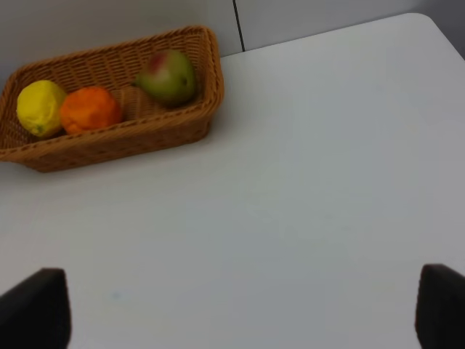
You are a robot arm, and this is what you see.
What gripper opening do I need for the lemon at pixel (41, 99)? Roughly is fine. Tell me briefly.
Around 2 in, I'd say.
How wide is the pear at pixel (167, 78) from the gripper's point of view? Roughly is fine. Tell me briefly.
3 in wide.
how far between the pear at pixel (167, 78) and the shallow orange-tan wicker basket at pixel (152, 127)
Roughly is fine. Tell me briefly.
Roughly 3 in.
